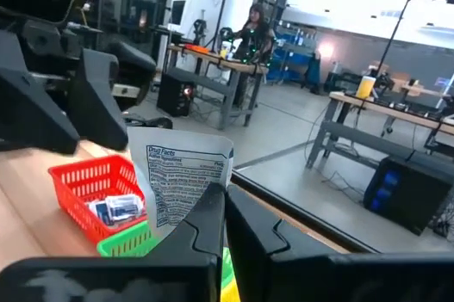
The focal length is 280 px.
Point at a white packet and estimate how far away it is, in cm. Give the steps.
Position in the image: (179, 183)
Endpoints: (140, 185), (233, 160)
Span in the image = √((233 - 140)² + (185 - 160)²) = 96 px
True span ≈ 4.0 cm
Distance = focal length · true span / span in the image = 280 · 4.0 / 96 = 11.7 cm
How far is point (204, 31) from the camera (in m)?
3.656
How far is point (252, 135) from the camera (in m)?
3.653
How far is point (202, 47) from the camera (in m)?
3.531
